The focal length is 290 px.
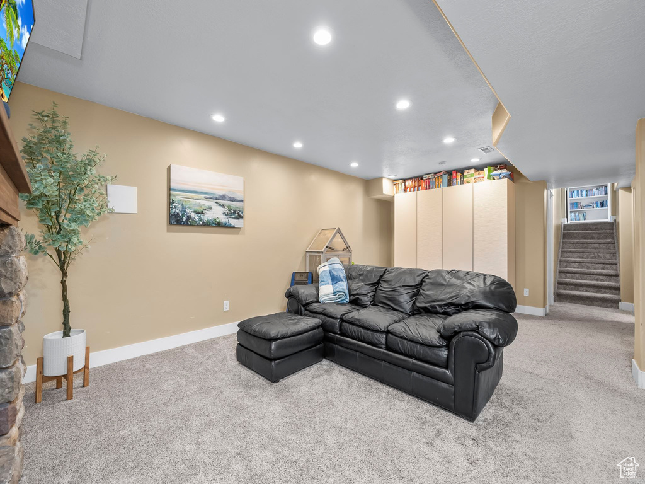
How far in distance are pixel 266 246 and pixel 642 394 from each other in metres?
3.88

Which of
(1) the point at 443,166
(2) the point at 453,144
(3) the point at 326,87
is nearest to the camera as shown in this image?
(3) the point at 326,87

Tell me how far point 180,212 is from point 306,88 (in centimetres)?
189

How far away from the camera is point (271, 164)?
161 inches

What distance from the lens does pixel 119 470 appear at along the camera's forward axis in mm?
1423

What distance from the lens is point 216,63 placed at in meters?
2.07

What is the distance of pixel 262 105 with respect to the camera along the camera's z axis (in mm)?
2697

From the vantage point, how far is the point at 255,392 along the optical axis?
7.09 feet

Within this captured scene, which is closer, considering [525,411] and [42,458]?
[42,458]

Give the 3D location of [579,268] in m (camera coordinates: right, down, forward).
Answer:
(5.44, 0.57, 6.08)

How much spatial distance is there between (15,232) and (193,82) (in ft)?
5.45

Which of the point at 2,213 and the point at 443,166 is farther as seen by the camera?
the point at 443,166

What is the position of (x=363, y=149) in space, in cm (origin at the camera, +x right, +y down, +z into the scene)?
(56, -126, 393)

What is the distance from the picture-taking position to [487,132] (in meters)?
3.30

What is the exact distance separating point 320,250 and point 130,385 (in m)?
2.76

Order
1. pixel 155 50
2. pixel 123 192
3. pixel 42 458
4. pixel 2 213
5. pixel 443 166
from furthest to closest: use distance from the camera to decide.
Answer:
pixel 443 166 > pixel 123 192 > pixel 155 50 > pixel 42 458 > pixel 2 213

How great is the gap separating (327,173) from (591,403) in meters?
4.13

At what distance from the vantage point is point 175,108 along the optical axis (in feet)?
9.07

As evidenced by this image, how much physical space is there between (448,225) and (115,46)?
4.73 metres

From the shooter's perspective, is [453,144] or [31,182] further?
[453,144]

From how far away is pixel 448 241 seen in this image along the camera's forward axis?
490cm

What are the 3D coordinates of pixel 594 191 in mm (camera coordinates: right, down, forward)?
(7333, -1368, 7738)

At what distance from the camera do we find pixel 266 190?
4.00 meters
